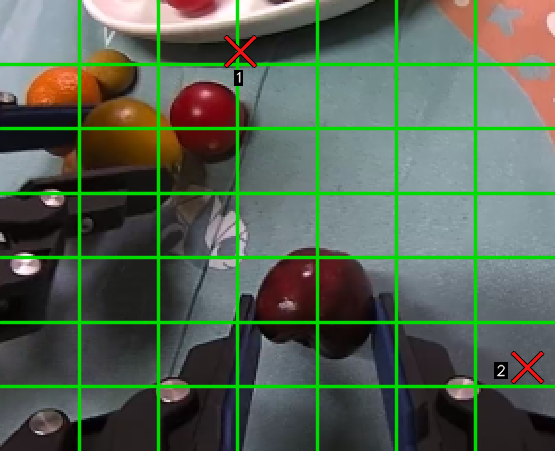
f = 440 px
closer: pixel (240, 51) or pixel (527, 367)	Pixel (527, 367)
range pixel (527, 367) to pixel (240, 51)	18.3 cm
